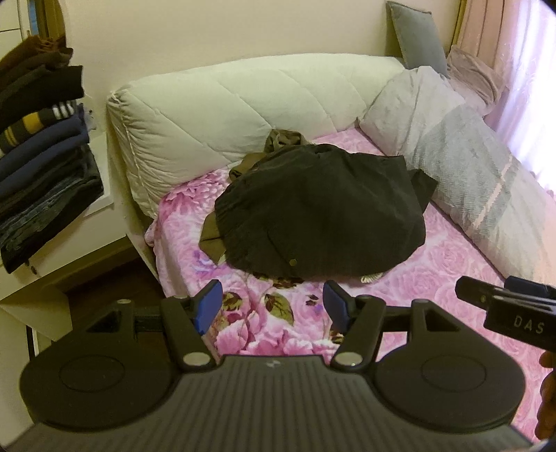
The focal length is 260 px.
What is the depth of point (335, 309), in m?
0.11
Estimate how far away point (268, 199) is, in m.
0.50
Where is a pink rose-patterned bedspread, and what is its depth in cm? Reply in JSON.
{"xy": [265, 316], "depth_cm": 48.3}
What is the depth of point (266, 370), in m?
0.06
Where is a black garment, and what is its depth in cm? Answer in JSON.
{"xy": [321, 211], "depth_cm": 46.7}
